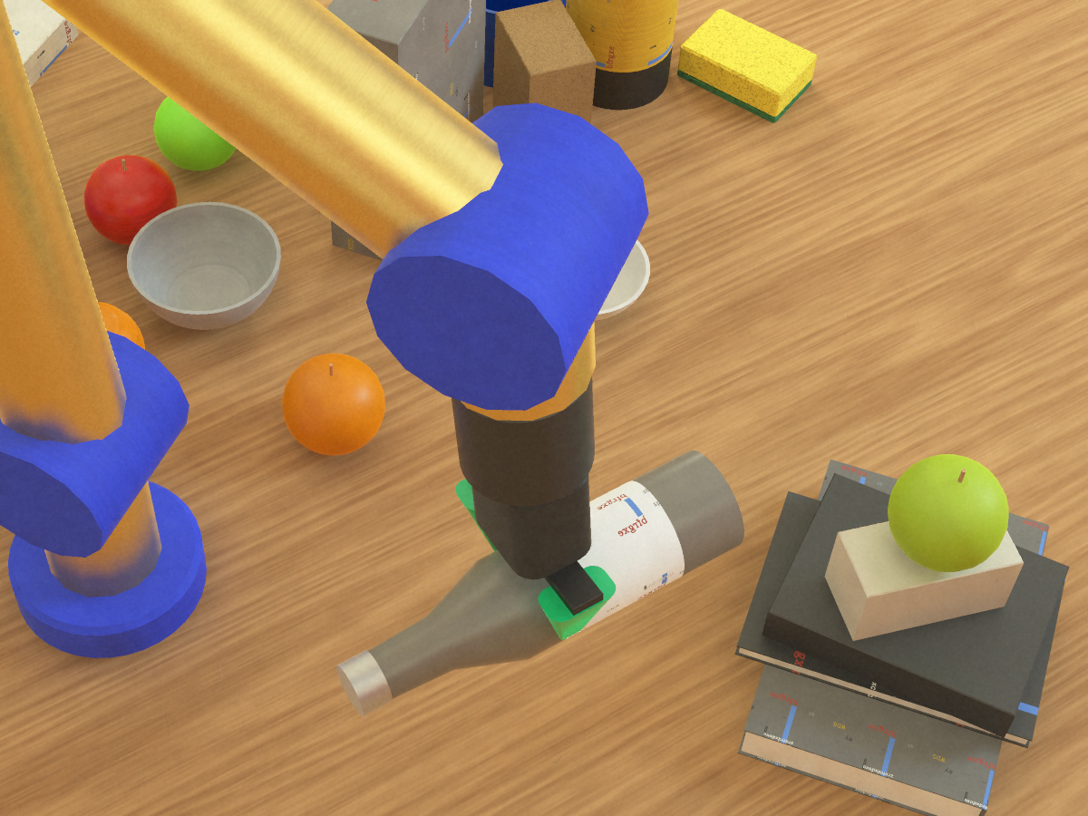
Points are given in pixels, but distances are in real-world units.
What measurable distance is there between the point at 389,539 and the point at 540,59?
0.393 metres

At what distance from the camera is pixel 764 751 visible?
3.724 ft

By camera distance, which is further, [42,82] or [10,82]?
[42,82]

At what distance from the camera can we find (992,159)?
148.0 centimetres

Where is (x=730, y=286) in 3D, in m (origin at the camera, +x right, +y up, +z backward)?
(0.139, 0.091, -1.384)

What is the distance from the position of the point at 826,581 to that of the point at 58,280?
49.5 cm

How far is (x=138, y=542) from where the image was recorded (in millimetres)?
1132

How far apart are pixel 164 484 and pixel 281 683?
0.176 m

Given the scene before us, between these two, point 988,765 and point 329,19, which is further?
point 988,765

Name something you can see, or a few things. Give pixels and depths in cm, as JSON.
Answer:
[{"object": "sponge", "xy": [746, 65], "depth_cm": 148.7}]

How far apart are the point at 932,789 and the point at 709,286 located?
437 millimetres

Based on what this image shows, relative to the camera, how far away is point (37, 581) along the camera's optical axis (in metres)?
1.157

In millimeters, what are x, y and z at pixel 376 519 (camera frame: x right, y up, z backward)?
(-112, -74, -1240)

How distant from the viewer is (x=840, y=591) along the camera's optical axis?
1.121 metres

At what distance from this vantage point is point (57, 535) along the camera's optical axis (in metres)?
1.070

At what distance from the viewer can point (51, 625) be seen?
1.142 meters

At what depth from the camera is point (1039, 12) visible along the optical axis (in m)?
1.595

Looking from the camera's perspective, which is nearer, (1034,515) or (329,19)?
(329,19)
